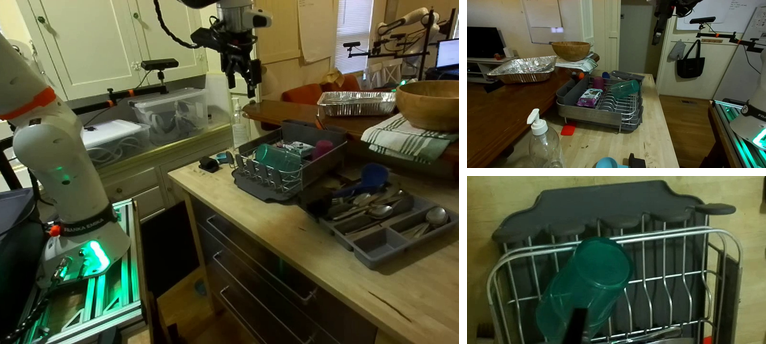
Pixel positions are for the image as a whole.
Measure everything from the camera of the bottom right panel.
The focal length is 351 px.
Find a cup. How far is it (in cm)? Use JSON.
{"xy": [588, 286], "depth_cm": 36.0}
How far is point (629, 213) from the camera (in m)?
0.499
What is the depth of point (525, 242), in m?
0.459
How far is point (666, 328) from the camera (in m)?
0.563
